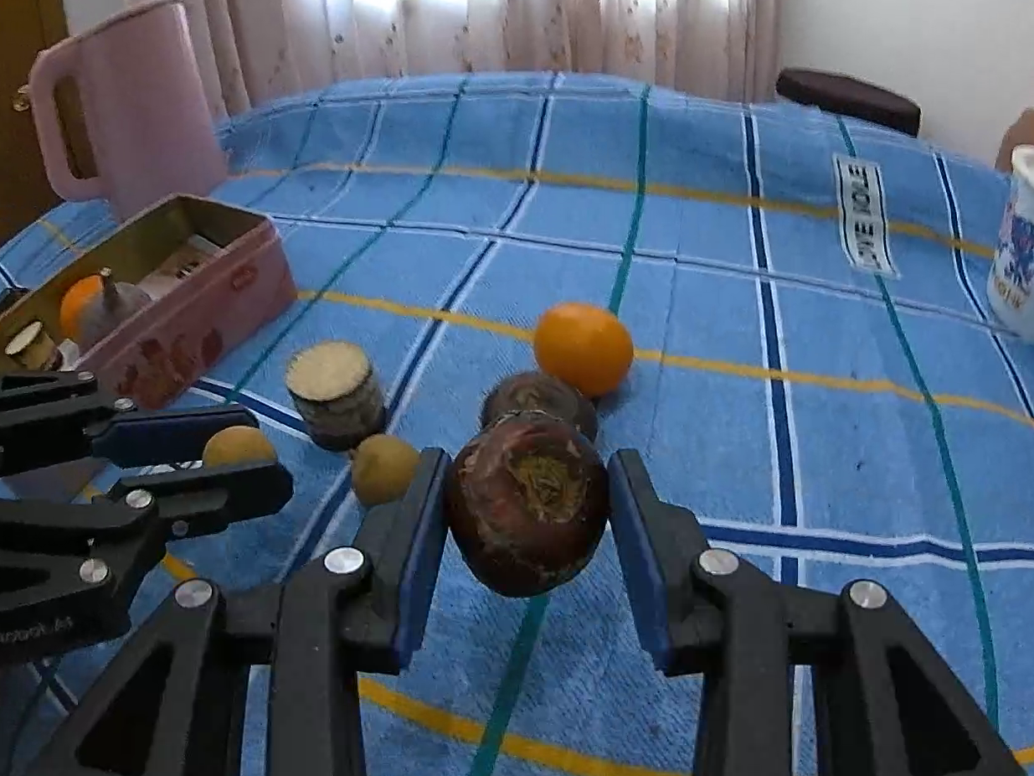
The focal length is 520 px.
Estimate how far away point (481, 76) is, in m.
0.403
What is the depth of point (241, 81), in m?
0.879
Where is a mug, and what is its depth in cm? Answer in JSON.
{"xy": [136, 72], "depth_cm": 32.5}
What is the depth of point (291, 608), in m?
0.064
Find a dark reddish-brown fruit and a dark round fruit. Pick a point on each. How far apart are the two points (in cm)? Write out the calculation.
Dark reddish-brown fruit: at (527, 488), depth ~ 10.3 cm
Dark round fruit: at (531, 390), depth ~ 17.2 cm
Offset across the image ~ 1.3 cm
Depth offset = 17.2 - 10.3 = 6.9 cm
Distance = sqrt(offset across the image**2 + depth offset**2) = sqrt(1.3**2 + 6.9**2) = 7.0 cm
